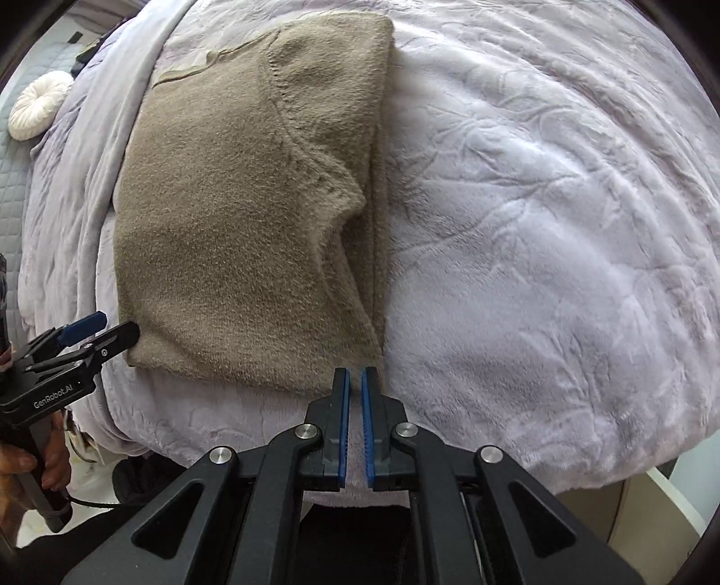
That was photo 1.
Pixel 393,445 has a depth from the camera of 7.3 cm.
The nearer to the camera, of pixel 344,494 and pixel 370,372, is pixel 370,372.
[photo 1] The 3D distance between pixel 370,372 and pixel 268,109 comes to 14.1 cm.
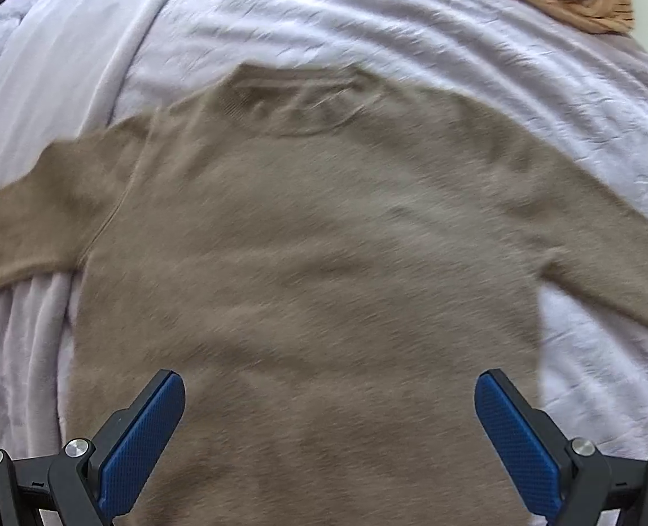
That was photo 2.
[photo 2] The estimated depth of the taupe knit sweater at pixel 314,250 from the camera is 27.0 cm.
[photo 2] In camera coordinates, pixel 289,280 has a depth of 26.3 cm.
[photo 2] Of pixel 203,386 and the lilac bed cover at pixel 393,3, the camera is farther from the lilac bed cover at pixel 393,3.
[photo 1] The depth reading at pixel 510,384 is 10.7 cm.
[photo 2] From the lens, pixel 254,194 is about 28.4 cm away.
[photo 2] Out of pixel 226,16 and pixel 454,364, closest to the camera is pixel 454,364.
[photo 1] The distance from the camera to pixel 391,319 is 12.8 cm.
